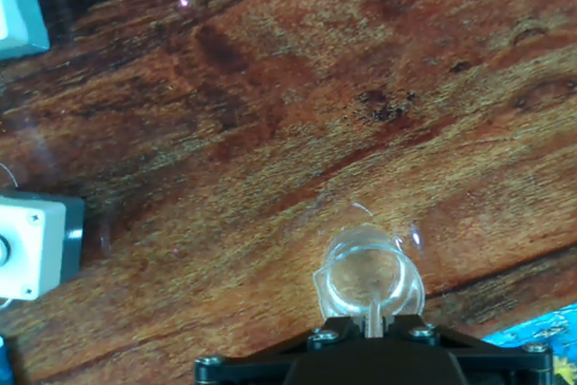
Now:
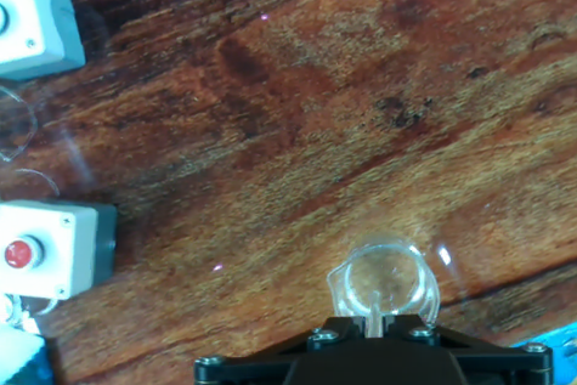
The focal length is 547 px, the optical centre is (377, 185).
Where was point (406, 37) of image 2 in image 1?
[390, 28]
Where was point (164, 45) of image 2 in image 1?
[136, 30]
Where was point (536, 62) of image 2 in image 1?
[517, 58]
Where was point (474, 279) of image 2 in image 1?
[450, 273]
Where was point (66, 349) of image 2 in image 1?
[27, 347]
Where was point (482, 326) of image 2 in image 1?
[458, 319]
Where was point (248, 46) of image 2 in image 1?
[226, 34]
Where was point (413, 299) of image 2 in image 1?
[393, 294]
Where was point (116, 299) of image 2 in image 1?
[83, 295]
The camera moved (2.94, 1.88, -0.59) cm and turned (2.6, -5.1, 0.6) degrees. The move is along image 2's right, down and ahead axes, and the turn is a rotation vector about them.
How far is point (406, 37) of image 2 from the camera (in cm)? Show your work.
In image 1: (390, 28)
Lens distortion: small
With the camera's turn undone = (390, 28) rotated by (-2.6, 5.1, -0.6) degrees = (437, 53)
Shift in x = 437 - 406 = 31 px
Pixels from centre = 437 - 377 = 60 px
Depth = (focal length · move right - pixels from centre · move ahead) / shift = (547 · 2.94 - 60 · (-0.59)) / 31 = (1608.18 - (-35.4)) / 31 = 1643.58 / 31 = 53.0 cm
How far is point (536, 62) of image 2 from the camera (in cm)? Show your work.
In image 1: (517, 58)
Lens distortion: small
With the camera's turn undone = (517, 58) rotated by (-2.6, 5.1, -0.6) degrees = (567, 79)
Shift in x = 567 - 536 = 31 px
Pixels from centre = 567 - 377 = 190 px
Depth = (focal length · move right - pixels from centre · move ahead) / shift = (547 · 2.94 - 190 · (-0.59)) / 31 = (1608.18 - (-112.1)) / 31 = 1720.28 / 31 = 55.5 cm
